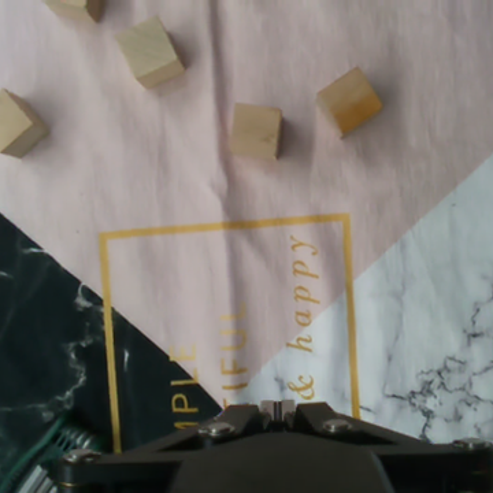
> Sliding the block located at x=6, y=121 toward the wooden cube located at x=347, y=100? Push it right or left, as the camera sees it?
right
> If a robot correctly reported which side of the block located at x=6, y=121 the wooden cube located at x=347, y=100 is on, what did it report, left or right?
right
